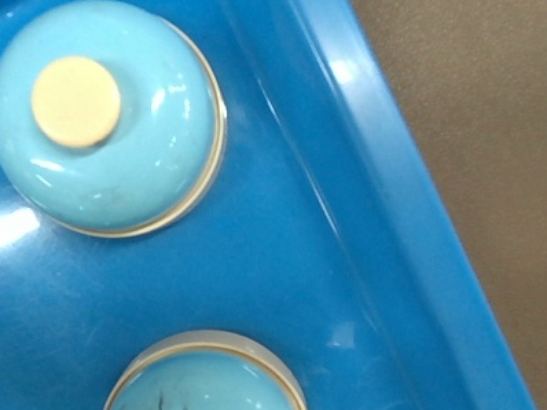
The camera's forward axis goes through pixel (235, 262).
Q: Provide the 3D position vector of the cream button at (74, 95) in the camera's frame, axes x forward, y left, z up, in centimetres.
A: 11.8, 3.6, 3.7
